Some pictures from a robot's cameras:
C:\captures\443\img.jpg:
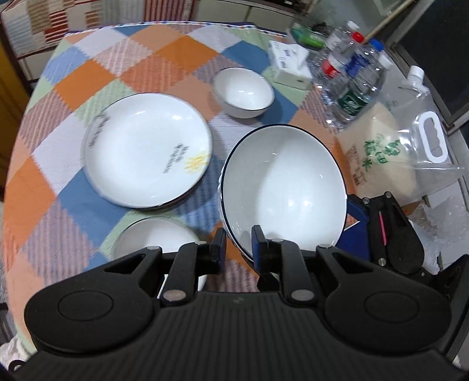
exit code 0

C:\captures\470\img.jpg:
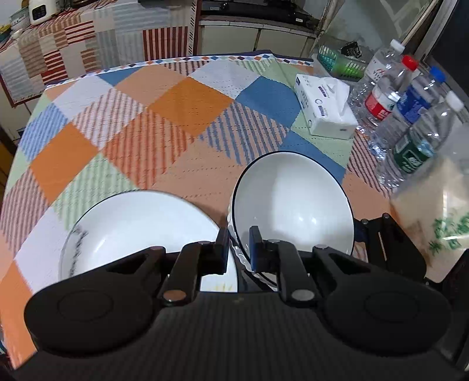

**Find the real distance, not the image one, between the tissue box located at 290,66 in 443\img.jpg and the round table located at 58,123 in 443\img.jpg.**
53.6 cm.

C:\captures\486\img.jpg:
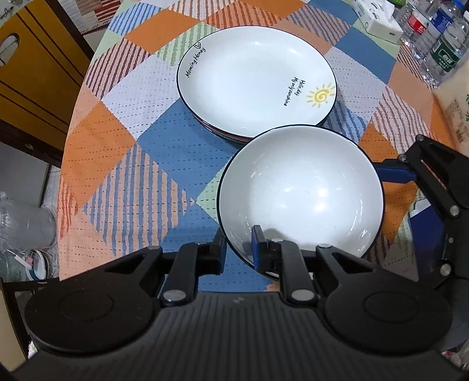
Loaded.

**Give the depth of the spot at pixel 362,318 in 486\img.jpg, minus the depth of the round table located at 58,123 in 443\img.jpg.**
-27.0 cm.

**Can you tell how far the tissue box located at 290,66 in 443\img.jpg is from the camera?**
47.6 cm.

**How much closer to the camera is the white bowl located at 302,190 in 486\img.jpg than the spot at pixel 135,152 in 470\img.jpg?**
14.8 cm.

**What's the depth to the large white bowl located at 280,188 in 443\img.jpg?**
18.7 cm.

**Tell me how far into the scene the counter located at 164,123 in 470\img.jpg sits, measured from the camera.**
35.5 cm.

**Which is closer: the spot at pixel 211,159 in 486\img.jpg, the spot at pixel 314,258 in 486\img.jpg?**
The spot at pixel 314,258 in 486\img.jpg.

